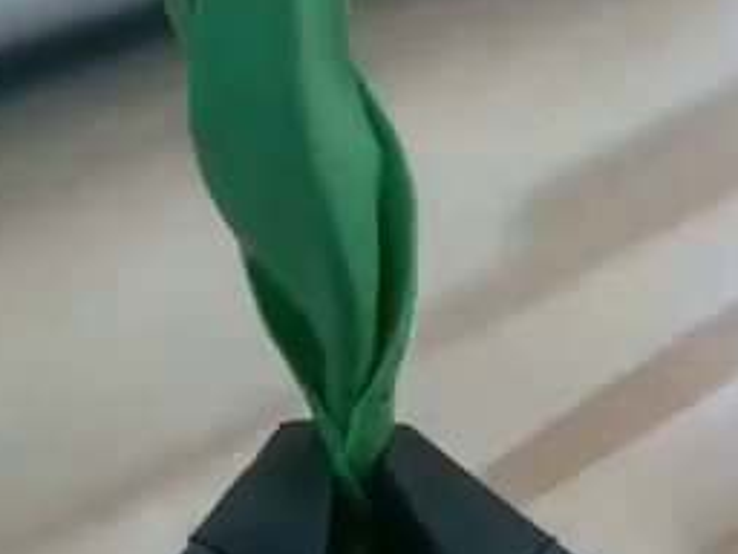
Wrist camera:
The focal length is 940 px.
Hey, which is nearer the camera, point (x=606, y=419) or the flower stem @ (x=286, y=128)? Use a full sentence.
Comparing point (x=606, y=419) and the flower stem @ (x=286, y=128), the smaller distance from the camera belongs to the flower stem @ (x=286, y=128).
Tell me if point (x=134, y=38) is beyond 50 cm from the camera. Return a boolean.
False
